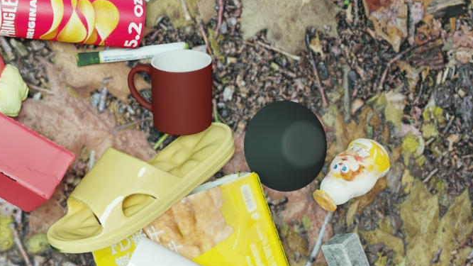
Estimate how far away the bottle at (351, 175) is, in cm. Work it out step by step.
Endpoints: (320, 206), (381, 145)
Physical size ≈ 11.6 cm
Apparent size = √((381 − 320)² + (206 − 145)²) = 86 px
Focal length ≈ 650 px
Distance = focal length × physical size ÷ apparent size = 650 × 11.6 ÷ 86 = 87.7 cm
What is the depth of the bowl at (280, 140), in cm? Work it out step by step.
Endpoints: (285, 100), (285, 191)
Physical size ≈ 12.1 cm
Apparent size = 191 − 100 = 91 px
Distance = focal length × physical size ÷ apparent size = 650 × 12.1 ÷ 91 = 86.4 cm
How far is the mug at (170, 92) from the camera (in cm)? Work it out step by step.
Endpoints: (174, 50), (174, 135)
Physical size ≈ 10.4 cm
Apparent size = 135 − 50 = 85 px
Distance = focal length × physical size ÷ apparent size = 650 × 10.4 ÷ 85 = 79.5 cm
